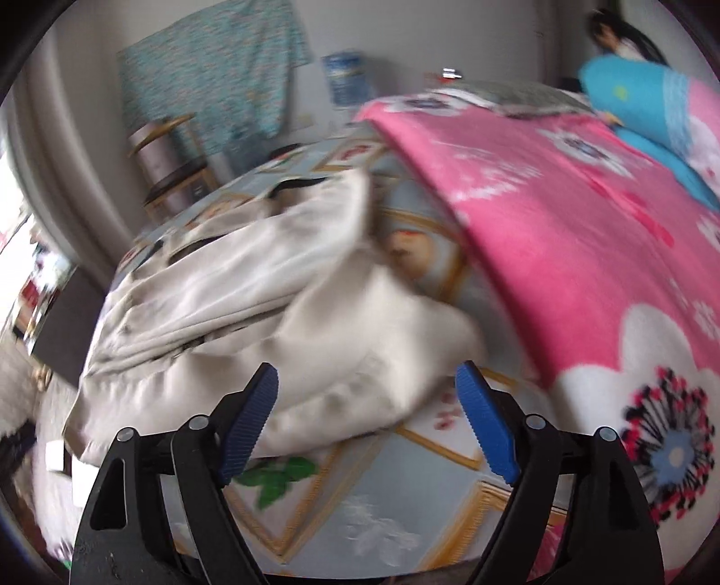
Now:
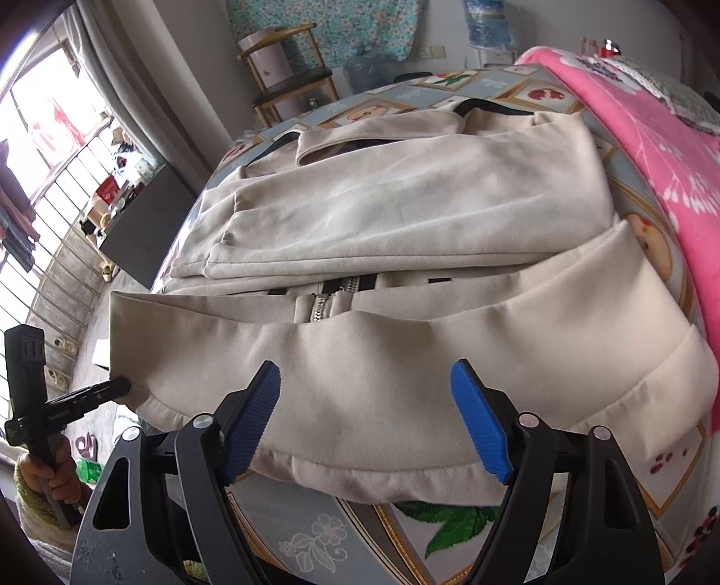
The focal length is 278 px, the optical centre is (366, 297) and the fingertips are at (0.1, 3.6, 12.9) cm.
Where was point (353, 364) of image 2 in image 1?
[190, 386]
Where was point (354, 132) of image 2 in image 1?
[197, 234]
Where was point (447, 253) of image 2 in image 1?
[240, 309]
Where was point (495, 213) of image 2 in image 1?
[272, 274]
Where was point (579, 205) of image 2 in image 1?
[334, 247]
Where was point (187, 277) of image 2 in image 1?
[103, 361]
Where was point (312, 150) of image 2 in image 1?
[172, 254]
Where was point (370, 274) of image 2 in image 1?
[202, 335]
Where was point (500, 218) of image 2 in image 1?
[274, 276]
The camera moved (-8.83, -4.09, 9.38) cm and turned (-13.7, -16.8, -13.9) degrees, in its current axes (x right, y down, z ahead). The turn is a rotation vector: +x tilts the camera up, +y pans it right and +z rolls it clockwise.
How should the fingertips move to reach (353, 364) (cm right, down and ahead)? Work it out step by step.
In image 1: (190, 386)
Lens distortion: too large to triangulate
Depth by eye ≈ 14.3 cm
Right of the camera = (x - centre x) * depth / focal length = (353 - 366) * 14.3 / 278 = -0.7 cm
Down from the camera = (y - centre y) * depth / focal length = (364 - 297) * 14.3 / 278 = 3.4 cm
From the fingertips = (right, down, depth) - fingertips = (-0.7, 3.4, 14.3) - (0.1, 3.6, 12.9) = (-0.8, -0.2, 1.4) cm
If I closed now, would that point be between the fingertips? maybe
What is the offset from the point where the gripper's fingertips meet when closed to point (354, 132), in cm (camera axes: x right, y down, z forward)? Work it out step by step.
In image 1: (197, 234)
Lens distortion: too large to triangulate
Depth by eye ≈ 26.1 cm
Right of the camera ≈ -1.3 cm
Down from the camera ≈ -17.8 cm
From the fingertips = (right, down, depth) - fingertips = (-1.3, -17.8, 26.1) - (0.1, 3.6, 12.9) = (-1.4, -21.4, 13.2) cm
If I closed now, would that point be between the fingertips? no
